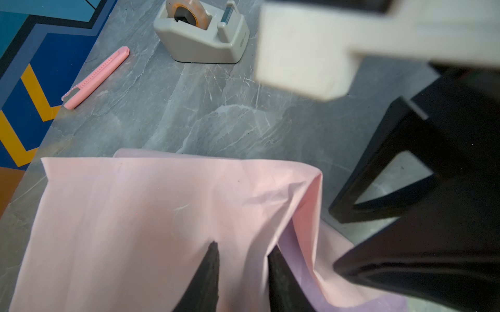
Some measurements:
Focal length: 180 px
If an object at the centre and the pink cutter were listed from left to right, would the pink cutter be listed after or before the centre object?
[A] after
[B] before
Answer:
B
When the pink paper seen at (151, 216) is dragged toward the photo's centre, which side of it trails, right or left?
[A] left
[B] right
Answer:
A
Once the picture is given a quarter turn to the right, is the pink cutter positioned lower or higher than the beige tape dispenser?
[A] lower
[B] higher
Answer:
B
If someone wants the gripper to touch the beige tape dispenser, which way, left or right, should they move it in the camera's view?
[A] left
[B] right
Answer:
A
